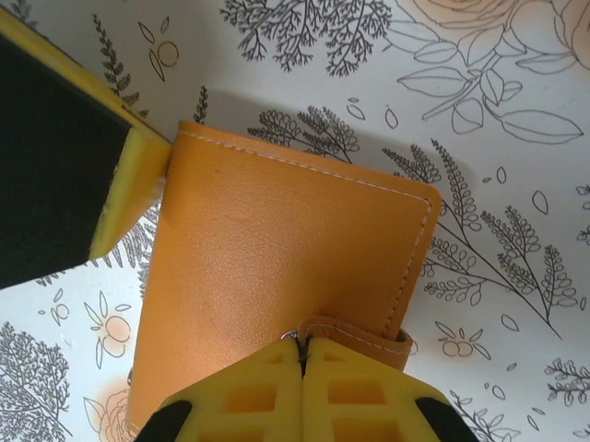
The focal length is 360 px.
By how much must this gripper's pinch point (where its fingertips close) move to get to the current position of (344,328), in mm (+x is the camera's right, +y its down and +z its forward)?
(11, -7, 2)

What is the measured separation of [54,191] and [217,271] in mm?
44

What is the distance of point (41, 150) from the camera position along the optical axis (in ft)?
0.22

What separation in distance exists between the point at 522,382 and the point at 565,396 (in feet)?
0.04

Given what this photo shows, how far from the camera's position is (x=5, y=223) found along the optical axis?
0.225 feet

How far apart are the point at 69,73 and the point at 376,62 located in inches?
3.00

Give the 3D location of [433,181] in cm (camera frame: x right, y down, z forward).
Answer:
(3.9, -1.1, 10.4)

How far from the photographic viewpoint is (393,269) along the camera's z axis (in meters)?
0.09

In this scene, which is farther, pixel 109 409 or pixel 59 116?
pixel 109 409

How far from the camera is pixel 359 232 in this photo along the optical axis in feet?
0.30

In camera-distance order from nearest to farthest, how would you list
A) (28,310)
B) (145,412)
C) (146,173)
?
1. (146,173)
2. (145,412)
3. (28,310)

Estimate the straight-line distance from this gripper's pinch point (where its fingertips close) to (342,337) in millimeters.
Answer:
12

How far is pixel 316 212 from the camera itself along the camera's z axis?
0.09m

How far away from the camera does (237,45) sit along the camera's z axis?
0.11m

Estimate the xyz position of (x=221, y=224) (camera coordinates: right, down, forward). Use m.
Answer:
(-0.021, 0.001, 0.099)

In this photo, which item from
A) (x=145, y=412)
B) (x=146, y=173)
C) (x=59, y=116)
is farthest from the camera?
(x=145, y=412)

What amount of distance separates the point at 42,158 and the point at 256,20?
0.232 feet

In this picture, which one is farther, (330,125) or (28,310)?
(28,310)

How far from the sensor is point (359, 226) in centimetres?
9.2

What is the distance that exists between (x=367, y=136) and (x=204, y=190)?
49mm

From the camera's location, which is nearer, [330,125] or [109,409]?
[330,125]

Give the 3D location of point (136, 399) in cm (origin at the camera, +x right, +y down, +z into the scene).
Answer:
(-5.4, 6.0, 11.9)

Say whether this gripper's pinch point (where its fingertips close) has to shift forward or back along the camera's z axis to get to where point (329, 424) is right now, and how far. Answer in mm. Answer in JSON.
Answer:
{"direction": "back", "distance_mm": 37}

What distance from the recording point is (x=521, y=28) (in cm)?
9.3

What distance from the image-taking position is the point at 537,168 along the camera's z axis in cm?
9.8

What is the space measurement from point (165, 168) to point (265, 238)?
0.04 metres

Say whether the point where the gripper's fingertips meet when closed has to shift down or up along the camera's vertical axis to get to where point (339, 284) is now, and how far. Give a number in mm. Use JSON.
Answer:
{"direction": "up", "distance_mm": 19}
